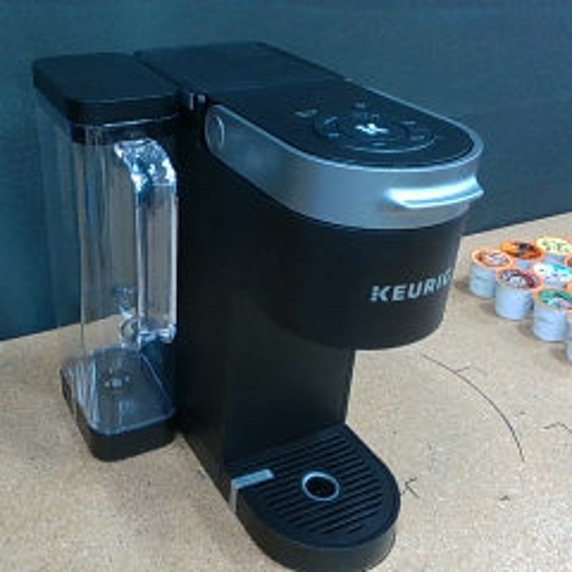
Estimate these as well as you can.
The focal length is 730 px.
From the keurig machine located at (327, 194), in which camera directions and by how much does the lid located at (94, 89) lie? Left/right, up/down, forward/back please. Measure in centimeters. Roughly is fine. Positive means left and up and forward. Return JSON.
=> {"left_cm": 14, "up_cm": 8, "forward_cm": 10}
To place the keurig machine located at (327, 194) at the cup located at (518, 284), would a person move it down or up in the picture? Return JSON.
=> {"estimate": "down"}
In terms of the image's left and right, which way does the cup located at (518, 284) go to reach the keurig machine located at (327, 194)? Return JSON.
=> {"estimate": "left"}
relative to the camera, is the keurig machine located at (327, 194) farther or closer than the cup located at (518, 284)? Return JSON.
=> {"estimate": "closer"}
